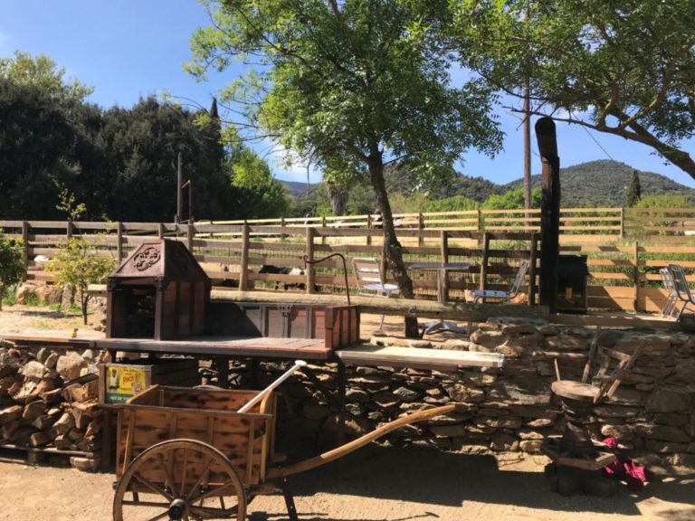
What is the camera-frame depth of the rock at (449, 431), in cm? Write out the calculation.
Edge pixels: (431, 431), (465, 430)
Actual size parallel to the image plane ≈ 32.4 cm
Size in pixels = √((465 - 431)² + (431 - 430)²) = 34 px
Focal length ≈ 560 px
Depth = focal length × actual size / size in pixels = 560 × 32.4 / 34 = 533.6 cm
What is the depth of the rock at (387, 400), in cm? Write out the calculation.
Edge pixels: (372, 399), (400, 402)
Actual size parallel to the image plane ≈ 27.7 cm
Size in pixels = √((400 - 372)² + (402 - 399)²) = 28 px
Depth = focal length × actual size / size in pixels = 560 × 27.7 / 28 = 554.0 cm
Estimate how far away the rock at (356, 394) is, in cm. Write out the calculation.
Edge pixels: (345, 394), (369, 397)
Actual size parallel to the image plane ≈ 24.4 cm
Size in pixels = √((369 - 345)² + (397 - 394)²) = 24 px
Depth = focal length × actual size / size in pixels = 560 × 24.4 / 24 = 569.3 cm
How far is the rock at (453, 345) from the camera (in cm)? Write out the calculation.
Edge pixels: (441, 343), (470, 345)
Actual size parallel to the image plane ≈ 29.0 cm
Size in pixels = √((470 - 441)² + (345 - 343)²) = 29 px
Depth = focal length × actual size / size in pixels = 560 × 29.0 / 29 = 560.0 cm
